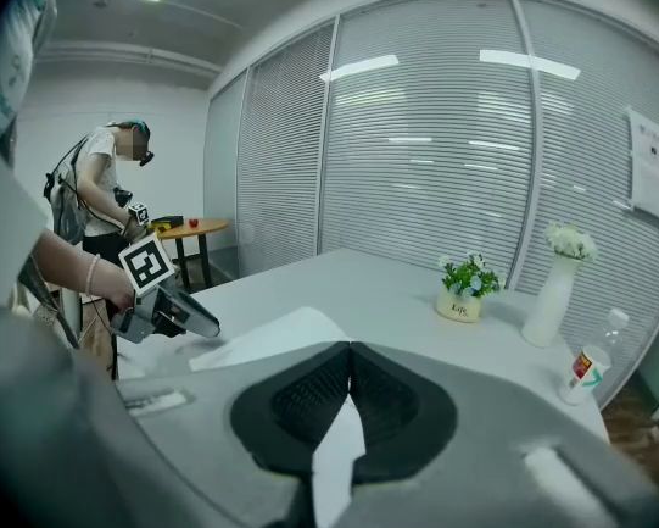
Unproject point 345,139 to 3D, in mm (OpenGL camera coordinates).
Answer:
(78, 723, -928)

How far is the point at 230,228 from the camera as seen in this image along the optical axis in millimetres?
1986

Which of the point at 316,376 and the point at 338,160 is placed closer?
the point at 316,376

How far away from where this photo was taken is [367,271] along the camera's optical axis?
76.0 centimetres

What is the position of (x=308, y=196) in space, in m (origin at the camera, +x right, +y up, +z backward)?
(-0.145, 0.449, -1.185)

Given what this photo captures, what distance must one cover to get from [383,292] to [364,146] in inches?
31.05

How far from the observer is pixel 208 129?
2013 mm

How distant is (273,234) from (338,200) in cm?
70.0

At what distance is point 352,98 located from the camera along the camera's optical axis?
825 mm

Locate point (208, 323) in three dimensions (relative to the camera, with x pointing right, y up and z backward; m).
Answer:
(-0.207, -0.103, -0.284)

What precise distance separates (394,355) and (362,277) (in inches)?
24.16

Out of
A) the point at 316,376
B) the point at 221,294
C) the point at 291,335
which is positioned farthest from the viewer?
the point at 221,294

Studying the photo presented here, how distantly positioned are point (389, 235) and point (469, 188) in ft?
1.50

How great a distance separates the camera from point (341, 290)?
0.58 m

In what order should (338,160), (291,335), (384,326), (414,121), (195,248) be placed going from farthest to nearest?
(195,248), (338,160), (414,121), (384,326), (291,335)

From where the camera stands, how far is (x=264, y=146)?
1349 mm

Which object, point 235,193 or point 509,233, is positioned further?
point 235,193

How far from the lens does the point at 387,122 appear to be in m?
0.76

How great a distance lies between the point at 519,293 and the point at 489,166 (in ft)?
1.91

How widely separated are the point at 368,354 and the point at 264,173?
1647 millimetres

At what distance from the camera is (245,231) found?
1789 mm

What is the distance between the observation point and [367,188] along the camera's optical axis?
92.9 cm

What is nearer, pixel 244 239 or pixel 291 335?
pixel 291 335
